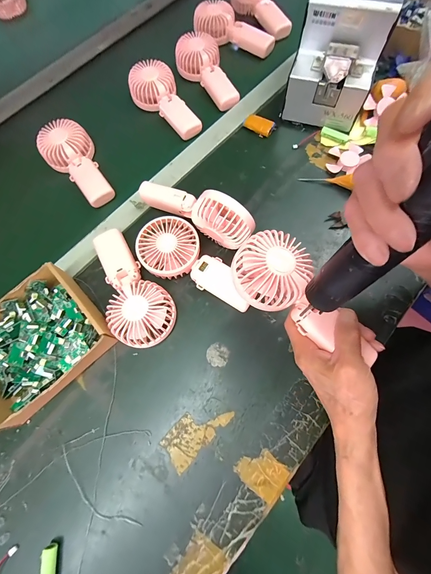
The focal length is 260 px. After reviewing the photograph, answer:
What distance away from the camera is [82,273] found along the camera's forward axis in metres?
0.41

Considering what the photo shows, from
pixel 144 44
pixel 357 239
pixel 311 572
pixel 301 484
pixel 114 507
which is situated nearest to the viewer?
pixel 357 239

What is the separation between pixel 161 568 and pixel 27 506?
172mm

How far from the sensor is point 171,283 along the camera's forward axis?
389 millimetres

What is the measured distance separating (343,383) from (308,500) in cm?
27.1

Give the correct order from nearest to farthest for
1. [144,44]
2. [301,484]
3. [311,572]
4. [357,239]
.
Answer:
[357,239] < [301,484] < [144,44] < [311,572]

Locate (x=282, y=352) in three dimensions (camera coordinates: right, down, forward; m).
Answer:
(0.092, 0.090, 0.358)

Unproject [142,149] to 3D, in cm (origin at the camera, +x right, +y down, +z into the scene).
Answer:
(-14.7, -28.0, 52.9)

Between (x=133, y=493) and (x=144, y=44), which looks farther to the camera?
(x=144, y=44)

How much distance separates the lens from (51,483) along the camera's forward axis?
317 mm

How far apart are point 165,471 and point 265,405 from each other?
0.474ft

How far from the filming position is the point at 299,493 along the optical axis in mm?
394

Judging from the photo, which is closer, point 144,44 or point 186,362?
point 186,362

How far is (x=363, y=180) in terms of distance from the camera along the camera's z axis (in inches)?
5.74

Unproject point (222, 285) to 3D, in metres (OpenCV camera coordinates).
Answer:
(0.010, -0.002, 0.368)

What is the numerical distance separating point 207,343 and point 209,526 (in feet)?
0.67

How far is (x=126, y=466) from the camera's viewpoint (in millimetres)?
323

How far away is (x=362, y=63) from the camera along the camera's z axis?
0.40m

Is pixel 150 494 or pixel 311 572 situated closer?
pixel 150 494

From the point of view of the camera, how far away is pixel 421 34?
451mm

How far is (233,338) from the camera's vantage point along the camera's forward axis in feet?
1.20

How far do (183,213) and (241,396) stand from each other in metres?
0.28

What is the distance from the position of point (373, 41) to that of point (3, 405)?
0.71 meters
